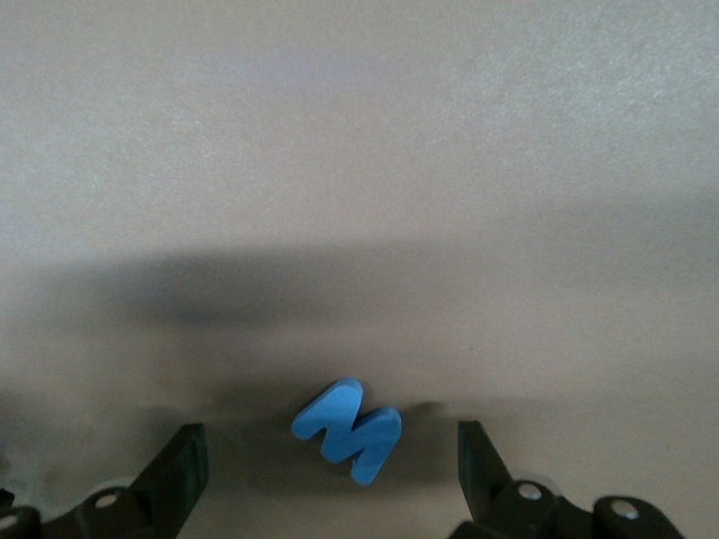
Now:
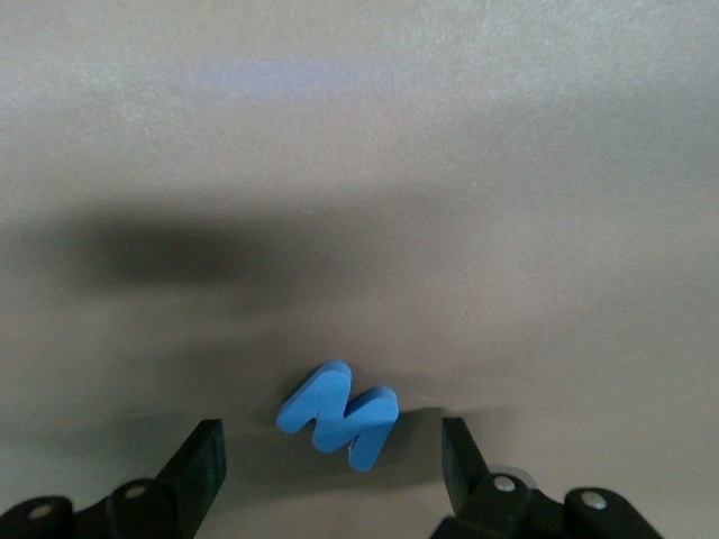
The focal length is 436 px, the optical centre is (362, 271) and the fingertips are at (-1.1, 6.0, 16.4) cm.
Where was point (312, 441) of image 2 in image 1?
[321, 450]
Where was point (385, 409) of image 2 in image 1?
[390, 426]
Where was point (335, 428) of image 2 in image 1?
[342, 440]
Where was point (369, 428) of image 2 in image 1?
[373, 442]
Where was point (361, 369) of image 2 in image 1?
[371, 388]
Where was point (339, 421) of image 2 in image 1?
[347, 434]
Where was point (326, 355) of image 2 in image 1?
[341, 372]
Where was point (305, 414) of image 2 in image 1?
[316, 424]
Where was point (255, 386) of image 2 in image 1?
[275, 394]
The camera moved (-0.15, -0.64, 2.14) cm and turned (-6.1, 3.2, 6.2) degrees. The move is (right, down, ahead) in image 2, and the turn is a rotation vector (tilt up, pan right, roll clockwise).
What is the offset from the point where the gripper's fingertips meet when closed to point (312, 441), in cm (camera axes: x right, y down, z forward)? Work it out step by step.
Match in image 1: (321, 450)
Lens distortion: small
Without the rotation = (321, 450) rotated by (6.1, -3.2, -6.2) degrees = (315, 403)
Disparity in y = 403 - 441 = -38 px
Pixels from centre = 403 - 271 = 132 px
Depth = (focal length * move down - pixels from centre * move ahead) / disparity = (436 * (-0.64) - 132 * 2.14) / (-38) = (-279.04 - 282.48) / (-38) = -561.52 / (-38) = 14.8 cm
Right of the camera = (x - centre x) * depth / focal length = (312 - 362) * 14.8 / 436 = -1.7 cm
Down from the camera = (y - centre y) * depth / focal length = (441 - 271) * 14.8 / 436 = 5.8 cm
From the fingertips = (right, down, depth) - fingertips = (-1.7, 5.8, 14.8) - (-1.1, 6.0, 16.4) = (-0.6, -0.2, -1.6) cm
Between the fingers? yes
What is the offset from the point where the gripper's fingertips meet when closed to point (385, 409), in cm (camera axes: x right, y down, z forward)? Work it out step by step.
Match in image 1: (390, 426)
Lens distortion: small
Without the rotation = (390, 426) rotated by (6.1, -3.2, -6.2) degrees = (379, 373)
Disparity in y = 373 - 409 = -36 px
Pixels from centre = 373 - 271 = 102 px
Depth = (focal length * move down - pixels from centre * move ahead) / disparity = (436 * (-0.64) - 102 * 2.14) / (-36) = (-279.04 - 218.28) / (-36) = -497.32 / (-36) = 13.8 cm
Right of the camera = (x - centre x) * depth / focal length = (385 - 362) * 13.8 / 436 = 0.7 cm
Down from the camera = (y - centre y) * depth / focal length = (409 - 271) * 13.8 / 436 = 4.4 cm
From the fingertips = (right, down, depth) - fingertips = (0.7, 4.4, 13.8) - (-1.1, 6.0, 16.4) = (1.8, -1.6, -2.6) cm
Between the fingers? no
